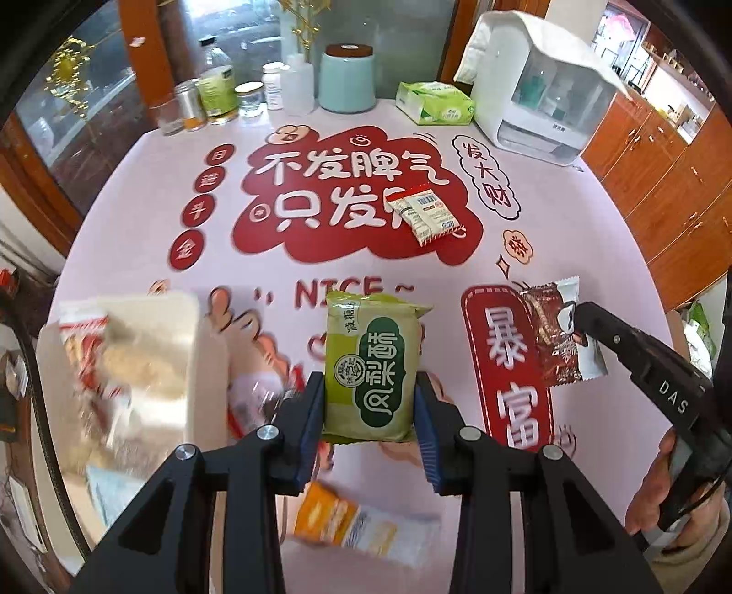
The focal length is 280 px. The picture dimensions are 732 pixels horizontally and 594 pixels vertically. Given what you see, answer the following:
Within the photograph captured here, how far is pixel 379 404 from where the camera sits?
104 mm

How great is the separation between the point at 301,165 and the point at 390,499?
43.2 centimetres

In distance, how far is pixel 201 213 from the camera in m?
0.324

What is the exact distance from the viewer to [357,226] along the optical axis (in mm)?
328

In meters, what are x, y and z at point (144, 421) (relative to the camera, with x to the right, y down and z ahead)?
(-0.231, 0.117, 0.212)

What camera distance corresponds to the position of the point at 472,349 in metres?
0.278

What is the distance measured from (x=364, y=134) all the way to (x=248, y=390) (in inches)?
16.92

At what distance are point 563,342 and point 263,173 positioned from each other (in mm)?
414

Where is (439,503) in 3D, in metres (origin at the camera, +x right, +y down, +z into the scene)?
(0.071, 0.182, 0.213)

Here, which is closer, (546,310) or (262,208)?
(546,310)

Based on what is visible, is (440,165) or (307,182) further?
(440,165)

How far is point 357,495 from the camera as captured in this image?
21.4 centimetres

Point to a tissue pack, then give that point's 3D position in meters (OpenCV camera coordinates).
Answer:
[435, 103], at (0.130, -0.376, 0.400)

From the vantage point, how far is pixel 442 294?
0.300 meters

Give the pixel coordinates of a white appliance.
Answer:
(540, 92)

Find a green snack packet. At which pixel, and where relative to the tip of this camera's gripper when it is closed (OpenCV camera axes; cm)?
(373, 366), offset (0.4, -1.3, -2.5)

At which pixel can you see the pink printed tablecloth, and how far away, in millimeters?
[137,220], 317 millimeters

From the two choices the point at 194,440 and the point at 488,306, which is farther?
the point at 488,306

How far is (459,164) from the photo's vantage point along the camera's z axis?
15.84 inches

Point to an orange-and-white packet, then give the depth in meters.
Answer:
(362, 526), 0.185 meters

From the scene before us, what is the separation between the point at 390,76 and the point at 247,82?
30.8 centimetres

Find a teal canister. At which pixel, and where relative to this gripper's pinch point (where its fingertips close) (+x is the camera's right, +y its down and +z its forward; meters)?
(348,78), offset (-0.027, -0.444, 0.241)

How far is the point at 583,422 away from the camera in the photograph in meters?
0.248
